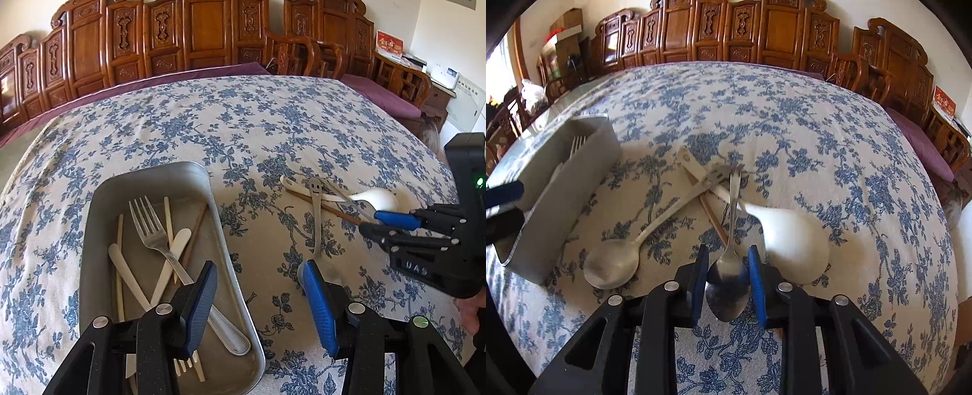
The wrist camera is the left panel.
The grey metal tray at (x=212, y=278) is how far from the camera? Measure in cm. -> 11.0 cm.
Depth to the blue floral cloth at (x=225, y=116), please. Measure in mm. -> 412 mm.
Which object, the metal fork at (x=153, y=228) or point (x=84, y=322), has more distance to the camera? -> The metal fork at (x=153, y=228).
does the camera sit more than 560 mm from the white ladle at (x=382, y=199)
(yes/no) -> No.
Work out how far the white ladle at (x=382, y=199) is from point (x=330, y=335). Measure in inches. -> 8.8 in.
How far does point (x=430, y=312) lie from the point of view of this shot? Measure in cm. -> 15.4 cm.
